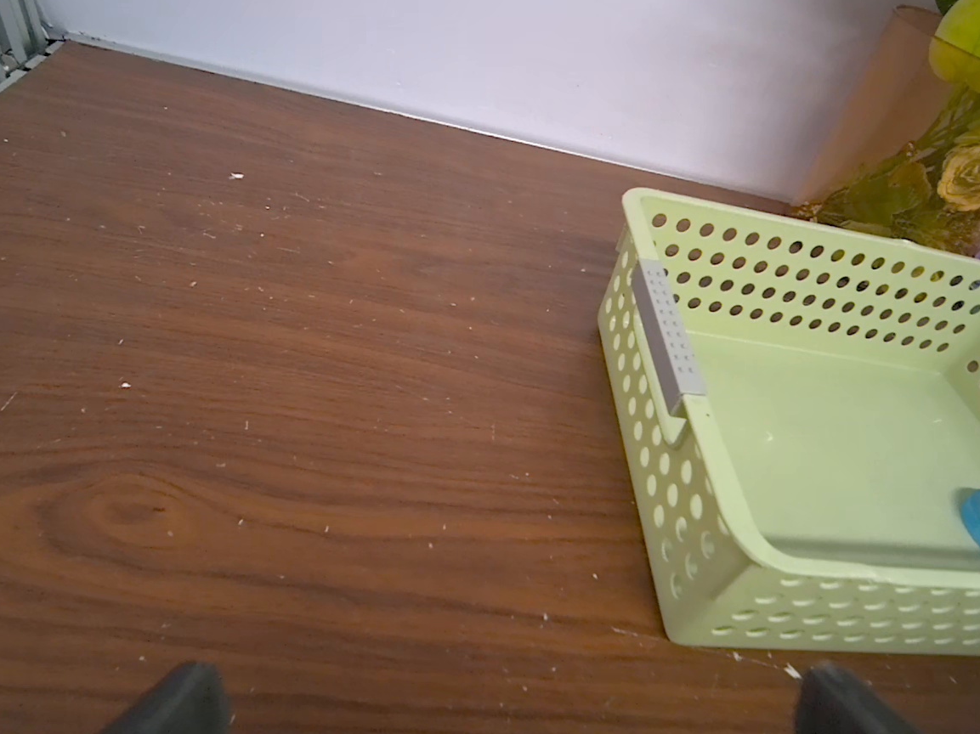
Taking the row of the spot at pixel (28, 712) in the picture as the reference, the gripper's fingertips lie above it.
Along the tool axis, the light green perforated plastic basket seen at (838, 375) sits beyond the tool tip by 275 millimetres.
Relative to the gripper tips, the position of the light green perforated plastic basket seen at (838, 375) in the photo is higher.
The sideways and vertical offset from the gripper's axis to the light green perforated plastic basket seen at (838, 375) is 220 millimetres to the right and 106 millimetres down.
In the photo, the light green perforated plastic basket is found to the right of the gripper.
